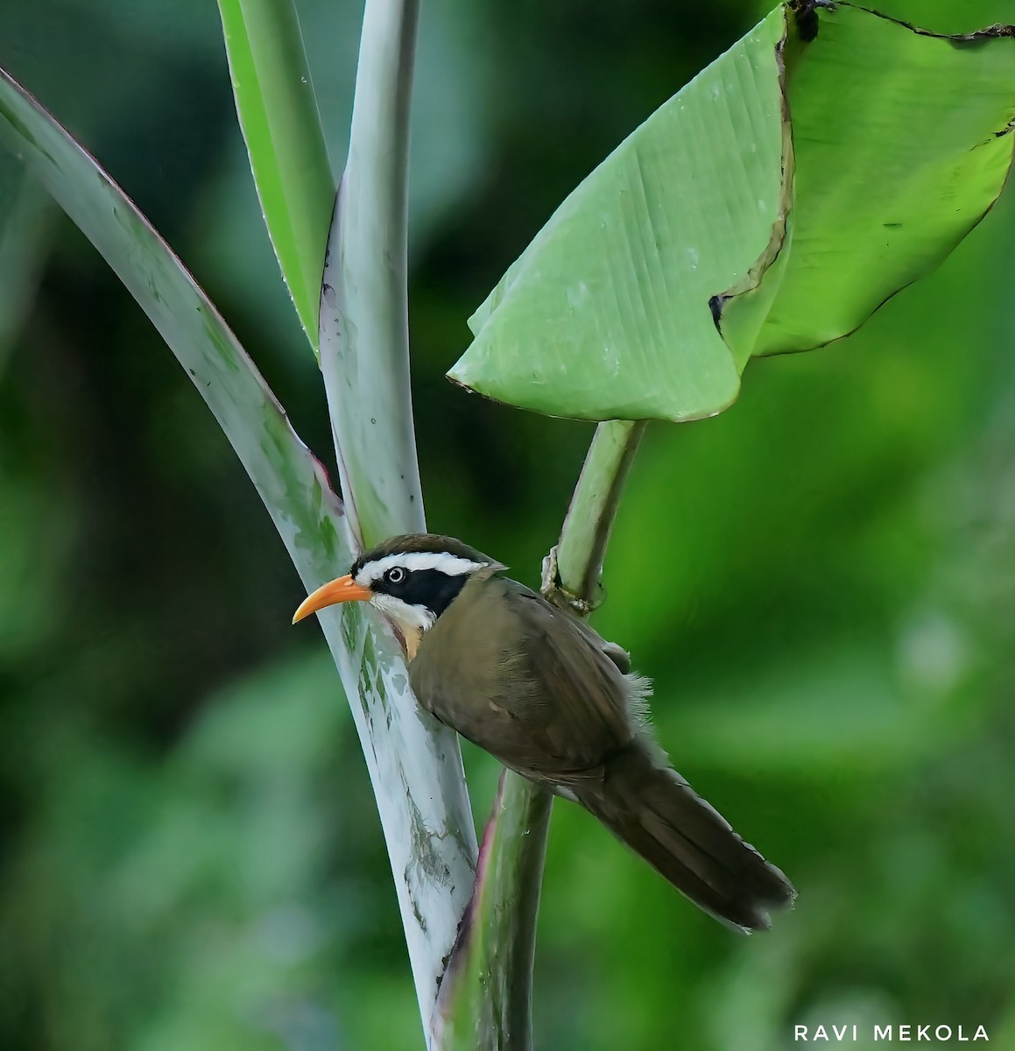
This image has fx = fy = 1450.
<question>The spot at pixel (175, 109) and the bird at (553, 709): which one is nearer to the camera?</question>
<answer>the bird at (553, 709)</answer>
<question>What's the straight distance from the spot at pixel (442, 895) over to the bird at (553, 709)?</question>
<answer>about 87 mm</answer>
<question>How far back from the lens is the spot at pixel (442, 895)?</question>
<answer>about 540 mm</answer>
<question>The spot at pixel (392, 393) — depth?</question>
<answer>about 536 mm</answer>
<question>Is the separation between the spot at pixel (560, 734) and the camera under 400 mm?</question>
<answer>no</answer>
